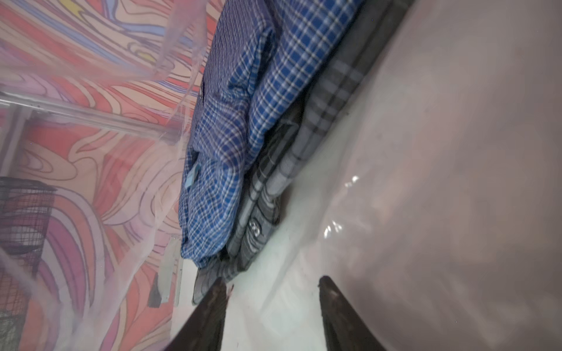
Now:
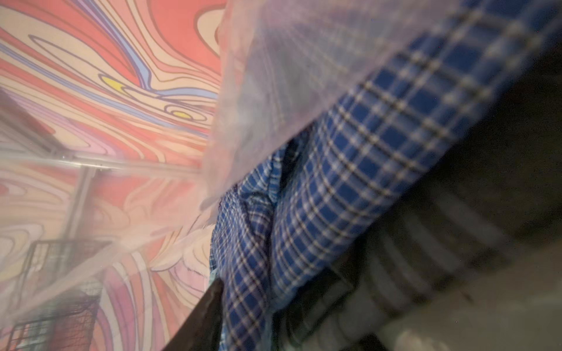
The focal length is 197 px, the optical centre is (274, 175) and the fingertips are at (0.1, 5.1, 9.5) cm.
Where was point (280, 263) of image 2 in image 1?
[255, 116]
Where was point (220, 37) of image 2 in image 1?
out of view
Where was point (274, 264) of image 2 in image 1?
[251, 122]
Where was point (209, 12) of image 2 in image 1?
out of view
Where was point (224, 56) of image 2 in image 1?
out of view
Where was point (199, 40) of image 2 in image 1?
out of view
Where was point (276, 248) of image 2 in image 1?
[253, 111]
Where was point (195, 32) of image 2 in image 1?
out of view
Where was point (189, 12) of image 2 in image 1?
out of view
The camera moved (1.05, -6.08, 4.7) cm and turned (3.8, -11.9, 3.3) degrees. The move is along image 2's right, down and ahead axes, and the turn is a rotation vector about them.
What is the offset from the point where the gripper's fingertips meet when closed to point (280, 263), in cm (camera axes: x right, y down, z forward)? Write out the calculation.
Match in image 1: (255, 116)
Lens distortion: small, but non-square pixels can throw off triangulation
Depth by eye ≈ 7.9 cm
Right of the camera ≈ 0.3 cm
Down from the camera ≈ 3.3 cm
From the fingertips = (right, down, depth) - fingertips = (0.3, 3.3, 7.9) - (0.1, 5.1, 9.5) = (0.2, -1.8, -1.6) cm
If I closed now, would that point be between the fingertips? no
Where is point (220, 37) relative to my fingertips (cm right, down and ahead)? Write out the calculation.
Match in image 1: out of view, so can't triangulate
Depth by eye ≈ 23.6 cm
Right of the camera ≈ -6.4 cm
Down from the camera ≈ -15.5 cm
From the fingertips = (right, down, depth) - fingertips = (-6.4, -15.5, 23.6) - (0.1, 5.1, 9.5) = (-6.5, -20.6, 14.1) cm
If I closed now, would that point be between the fingertips? no
